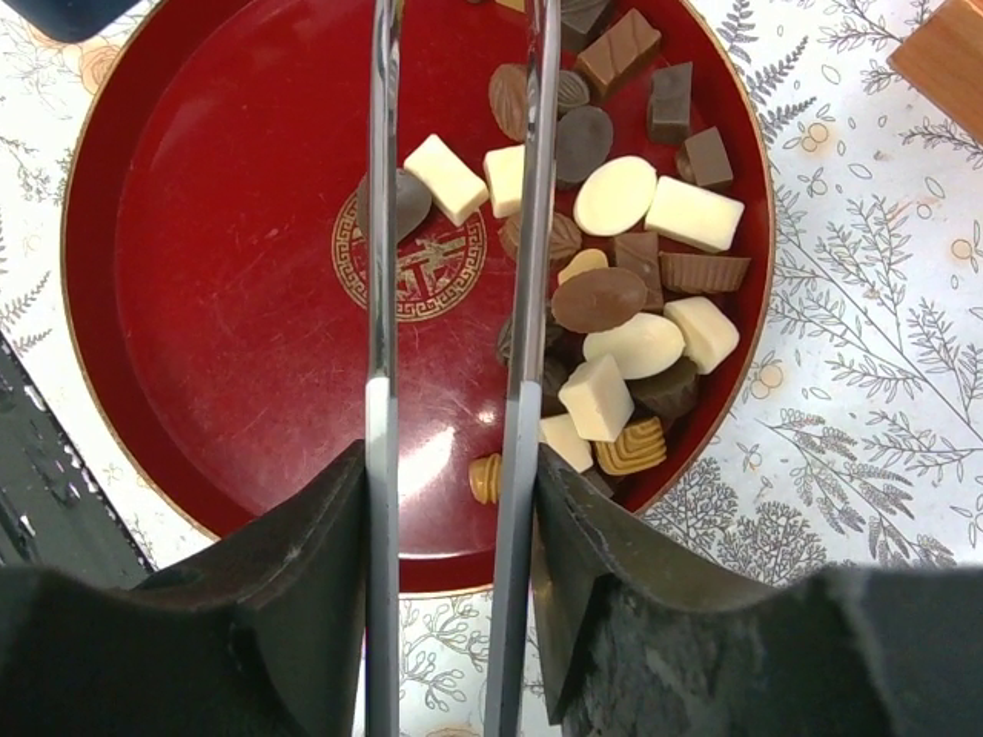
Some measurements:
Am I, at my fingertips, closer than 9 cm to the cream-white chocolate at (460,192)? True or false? false
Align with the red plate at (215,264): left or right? left
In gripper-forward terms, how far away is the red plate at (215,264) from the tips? 15.5 cm
